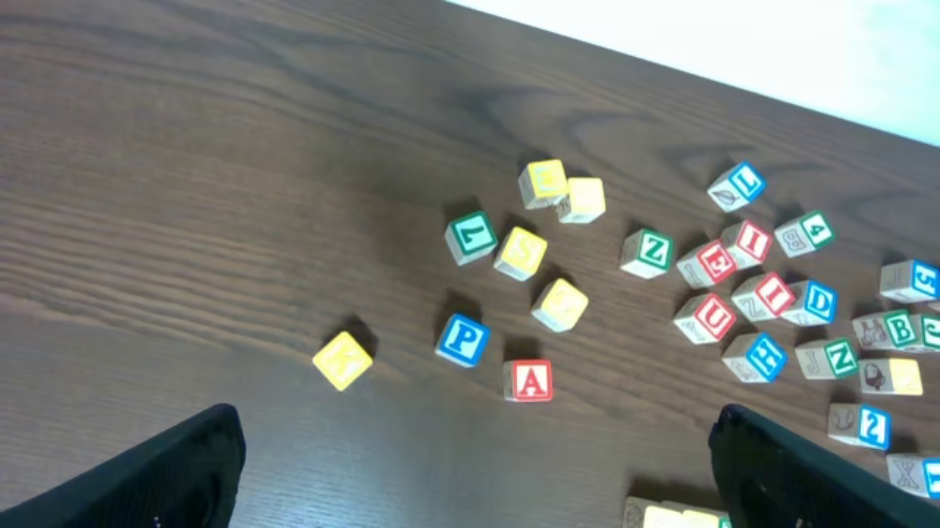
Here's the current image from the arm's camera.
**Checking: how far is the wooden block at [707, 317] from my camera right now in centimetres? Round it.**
39 centimetres

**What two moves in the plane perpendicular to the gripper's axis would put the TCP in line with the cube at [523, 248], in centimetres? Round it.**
right: 4 centimetres, then down: 8 centimetres

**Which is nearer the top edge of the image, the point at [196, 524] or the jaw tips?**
the jaw tips

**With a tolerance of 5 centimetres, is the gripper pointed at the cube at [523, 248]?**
nope

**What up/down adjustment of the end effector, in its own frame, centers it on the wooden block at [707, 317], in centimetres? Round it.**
down: 14 centimetres

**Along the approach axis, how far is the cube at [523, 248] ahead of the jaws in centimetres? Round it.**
27 centimetres

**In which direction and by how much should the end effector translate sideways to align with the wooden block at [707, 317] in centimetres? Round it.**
right: 19 centimetres

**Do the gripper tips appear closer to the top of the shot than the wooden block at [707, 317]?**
nope

